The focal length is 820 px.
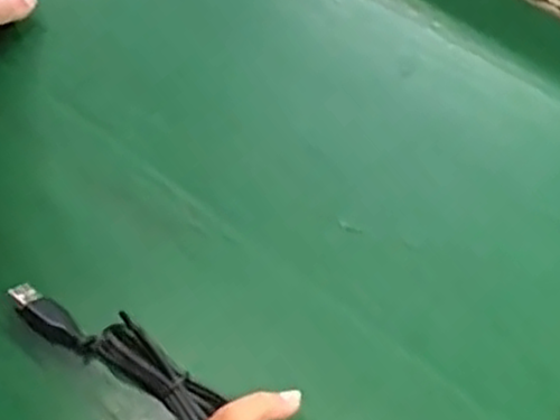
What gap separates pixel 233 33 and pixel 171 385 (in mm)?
243

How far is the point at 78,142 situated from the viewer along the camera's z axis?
1.698 feet

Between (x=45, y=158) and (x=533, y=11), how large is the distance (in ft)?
1.036

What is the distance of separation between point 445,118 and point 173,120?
16.9 cm

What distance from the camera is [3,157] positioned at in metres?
0.515

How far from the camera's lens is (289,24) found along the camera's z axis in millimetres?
502

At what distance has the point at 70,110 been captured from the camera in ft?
1.691

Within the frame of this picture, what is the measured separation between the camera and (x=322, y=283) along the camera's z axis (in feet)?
1.373

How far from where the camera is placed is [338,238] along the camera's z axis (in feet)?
1.367

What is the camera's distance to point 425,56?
1.541ft

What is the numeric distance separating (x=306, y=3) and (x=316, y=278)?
0.598ft

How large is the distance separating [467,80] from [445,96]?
0.022 metres

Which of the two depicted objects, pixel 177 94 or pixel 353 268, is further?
pixel 177 94

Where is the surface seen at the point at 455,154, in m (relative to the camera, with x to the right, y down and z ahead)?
(0.092, -0.029, 0.424)

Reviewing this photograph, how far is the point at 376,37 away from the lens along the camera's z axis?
47.6 cm

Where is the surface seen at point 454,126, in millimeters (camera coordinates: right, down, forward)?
(94, -45, 436)

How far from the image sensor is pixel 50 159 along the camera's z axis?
0.523 metres

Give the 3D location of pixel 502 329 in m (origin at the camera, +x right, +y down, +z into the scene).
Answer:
(0.104, 0.056, 0.385)

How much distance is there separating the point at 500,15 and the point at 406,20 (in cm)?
5.8
